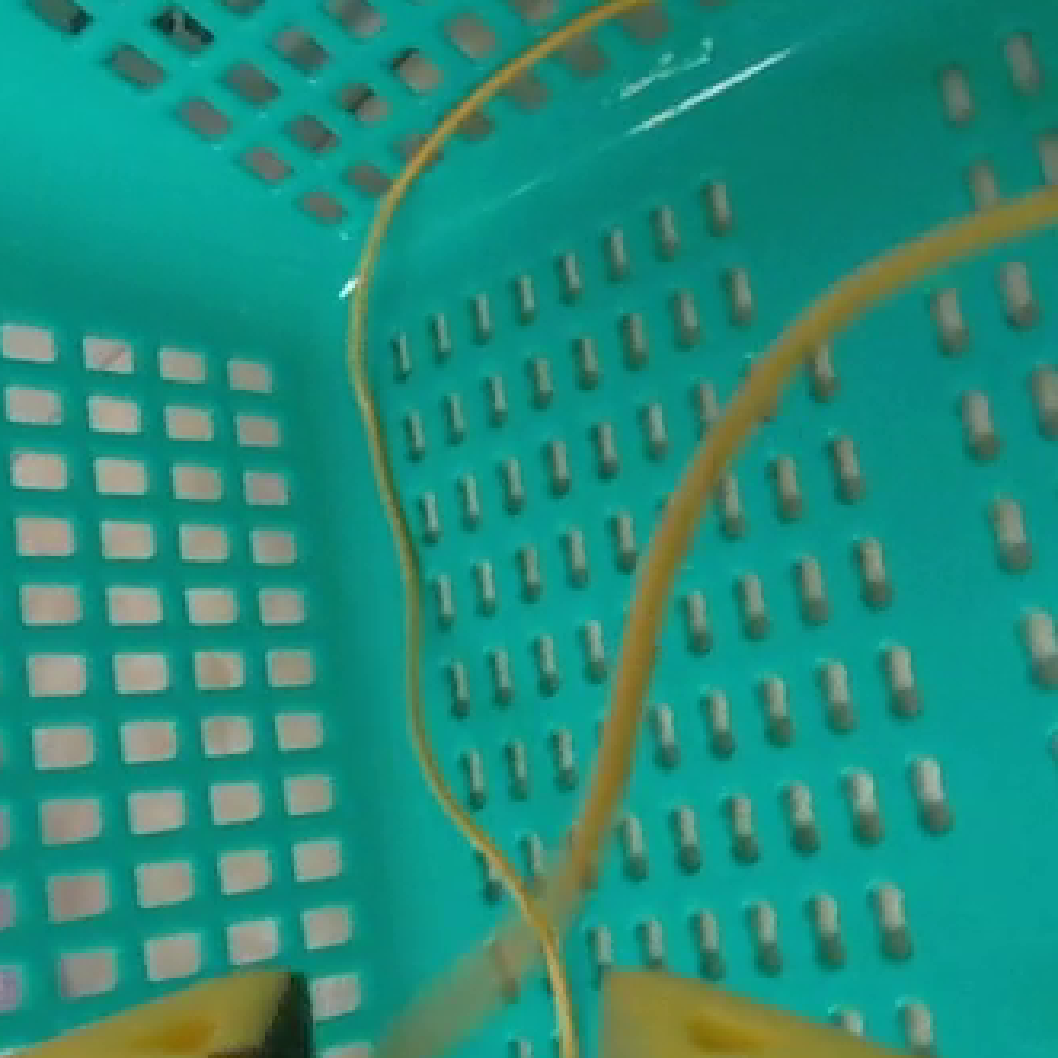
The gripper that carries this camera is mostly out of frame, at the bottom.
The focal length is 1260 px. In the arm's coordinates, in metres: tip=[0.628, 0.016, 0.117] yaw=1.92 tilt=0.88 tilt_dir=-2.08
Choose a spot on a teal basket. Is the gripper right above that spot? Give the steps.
Teal basket: pixel (1053, 775)
Spot straight below the gripper: (882, 917)
Error right in the image ≈ 0.023 m
Error up in the image ≈ 0.018 m
Image right, in the arm's axes = (cos(yaw), sin(yaw)) = (cos(1.92), sin(1.92)) = (-0.342, 0.940)
Image up, in the arm's axes = (-sin(yaw), cos(yaw)) = (-0.940, -0.342)
Move = error right × image right + error up × image up = 0.023 × (-0.342, 0.940) + 0.018 × (-0.940, -0.342) = (-0.025, 0.015) m
New position = tip + move = (0.628, 0.016) + (-0.025, 0.015) = (0.603, 0.031) m
Length of the move = √((-0.025)² + 0.015²) = 0.029 m
Lined up (within 0.02 m)? 0.029 ≥ 0.02, so no
